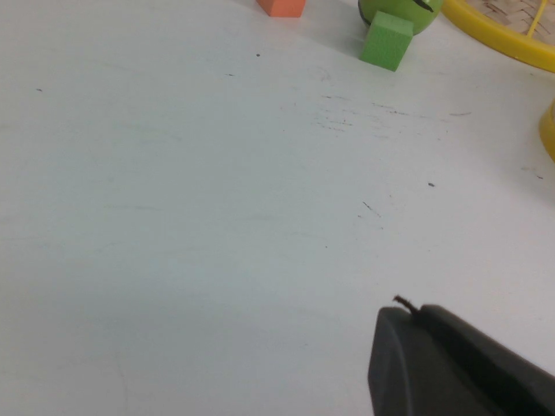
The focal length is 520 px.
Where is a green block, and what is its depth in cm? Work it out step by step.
Location: (391, 29)
Opposite edges: (367, 34), (406, 48)
Apparent size = √((406 − 367)² + (48 − 34)²) = 41 px
True size ≈ 3.5 cm
Distance from the camera = focal length × true size / apparent size = 520 × 3.5 / 41 = 44.4 cm
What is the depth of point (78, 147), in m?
0.312
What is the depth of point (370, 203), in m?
0.330
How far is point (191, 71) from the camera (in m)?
0.400
